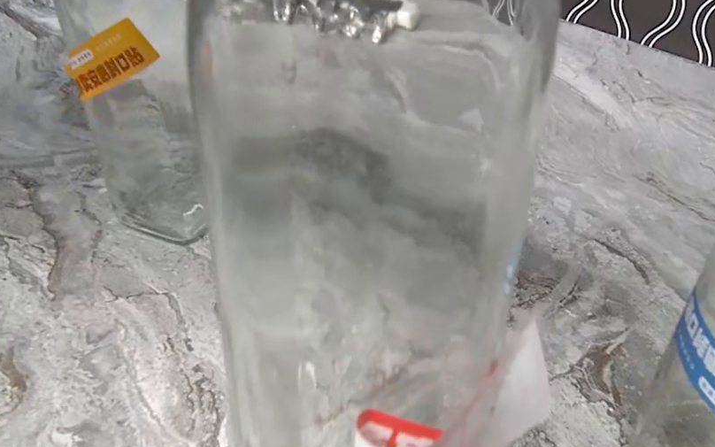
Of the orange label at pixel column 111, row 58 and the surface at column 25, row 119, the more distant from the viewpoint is the surface at column 25, row 119.
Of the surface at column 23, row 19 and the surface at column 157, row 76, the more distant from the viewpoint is the surface at column 23, row 19.
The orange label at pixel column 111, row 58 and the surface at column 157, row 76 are 0.8 inches apart.
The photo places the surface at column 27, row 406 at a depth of 10.2 inches.
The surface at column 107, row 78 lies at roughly 10.9 inches from the camera.
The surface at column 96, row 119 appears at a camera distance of 11.7 inches.
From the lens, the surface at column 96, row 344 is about 11.1 inches away.
